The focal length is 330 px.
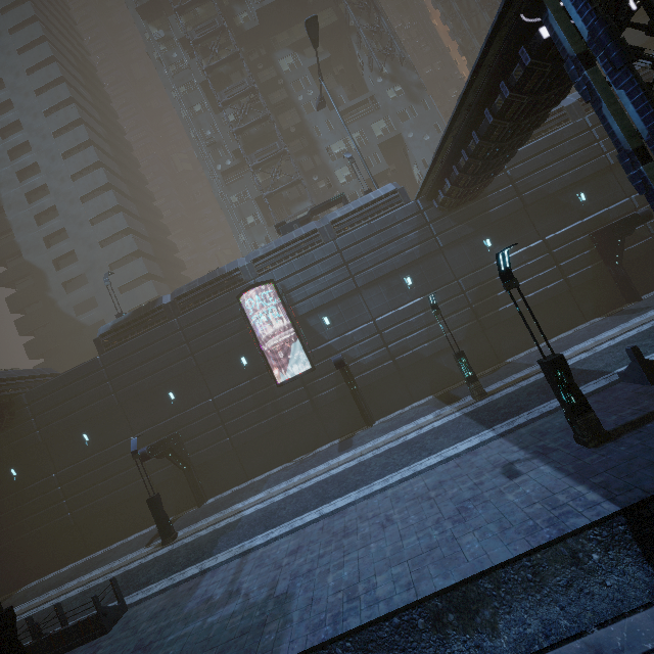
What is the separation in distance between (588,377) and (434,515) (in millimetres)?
8833

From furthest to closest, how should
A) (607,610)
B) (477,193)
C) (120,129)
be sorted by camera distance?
(120,129)
(477,193)
(607,610)

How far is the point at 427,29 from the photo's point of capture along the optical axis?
62.2 metres

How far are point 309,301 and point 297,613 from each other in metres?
16.4

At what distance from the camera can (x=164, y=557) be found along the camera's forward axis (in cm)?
1520

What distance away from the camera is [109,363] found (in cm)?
2247

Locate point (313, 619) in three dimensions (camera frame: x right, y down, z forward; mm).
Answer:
(-307, 6522, 7285)

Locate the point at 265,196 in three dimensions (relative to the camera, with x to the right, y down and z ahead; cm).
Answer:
(-648, -1365, 3425)

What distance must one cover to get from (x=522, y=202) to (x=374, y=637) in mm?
23788

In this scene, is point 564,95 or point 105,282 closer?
point 564,95

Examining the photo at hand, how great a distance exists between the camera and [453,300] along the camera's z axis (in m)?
21.1

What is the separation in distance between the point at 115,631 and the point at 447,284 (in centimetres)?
2246

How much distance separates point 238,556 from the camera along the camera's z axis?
38.9 ft

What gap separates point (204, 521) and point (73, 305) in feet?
110

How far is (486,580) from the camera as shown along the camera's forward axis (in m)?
6.41

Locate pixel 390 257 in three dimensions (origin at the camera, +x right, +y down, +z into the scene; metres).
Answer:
(4.22, -4.63, 21.62)

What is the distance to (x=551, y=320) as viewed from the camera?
2088 centimetres

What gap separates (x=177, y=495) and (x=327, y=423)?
36.6 feet

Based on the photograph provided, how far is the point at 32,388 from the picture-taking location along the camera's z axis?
23.1m

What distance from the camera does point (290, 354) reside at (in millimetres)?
22062

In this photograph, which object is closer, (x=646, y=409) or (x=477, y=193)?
(x=646, y=409)

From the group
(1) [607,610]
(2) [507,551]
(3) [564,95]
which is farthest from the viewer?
(3) [564,95]

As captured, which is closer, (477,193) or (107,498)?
(477,193)
